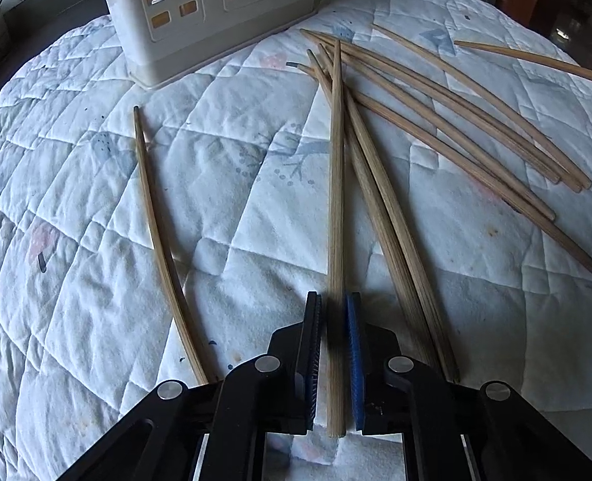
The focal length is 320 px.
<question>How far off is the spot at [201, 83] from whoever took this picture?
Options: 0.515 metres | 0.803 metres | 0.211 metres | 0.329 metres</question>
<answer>0.211 metres</answer>
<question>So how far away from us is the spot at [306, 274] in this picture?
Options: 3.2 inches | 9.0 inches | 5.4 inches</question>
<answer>5.4 inches</answer>
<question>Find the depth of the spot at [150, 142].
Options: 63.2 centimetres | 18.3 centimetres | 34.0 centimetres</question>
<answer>18.3 centimetres</answer>
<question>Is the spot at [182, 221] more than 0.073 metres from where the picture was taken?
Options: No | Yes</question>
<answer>Yes</answer>
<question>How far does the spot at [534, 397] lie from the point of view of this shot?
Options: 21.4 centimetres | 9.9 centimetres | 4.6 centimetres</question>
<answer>9.9 centimetres</answer>
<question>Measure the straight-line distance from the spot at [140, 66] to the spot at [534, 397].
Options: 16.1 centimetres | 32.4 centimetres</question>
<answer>32.4 centimetres</answer>
